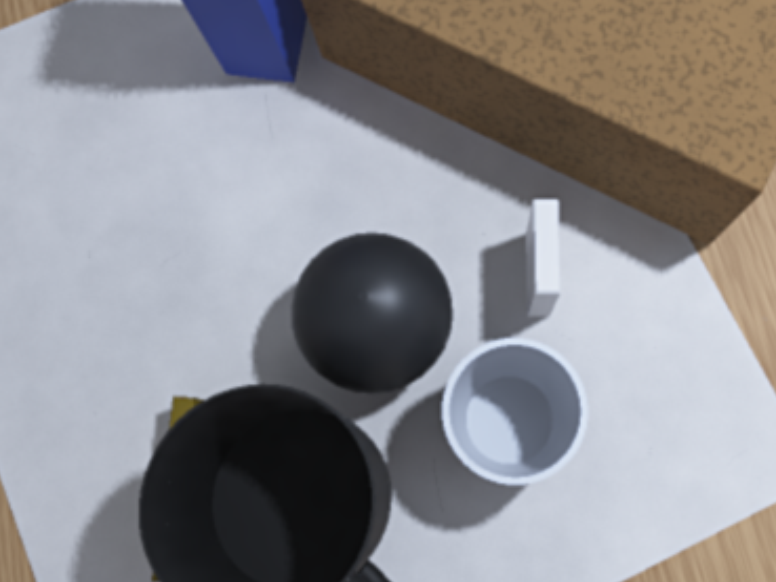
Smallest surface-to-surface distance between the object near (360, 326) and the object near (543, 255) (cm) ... 3.3 centimeters
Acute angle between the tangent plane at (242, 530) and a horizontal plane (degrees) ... 0 deg
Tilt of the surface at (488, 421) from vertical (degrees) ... 90 deg
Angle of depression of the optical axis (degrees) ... 77 deg
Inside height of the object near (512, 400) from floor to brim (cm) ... 5.3 centimeters
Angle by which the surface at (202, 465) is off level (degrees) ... 88 deg
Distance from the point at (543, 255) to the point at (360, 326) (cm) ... 7.8 centimeters
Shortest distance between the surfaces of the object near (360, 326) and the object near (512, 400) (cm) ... 1.1 centimeters
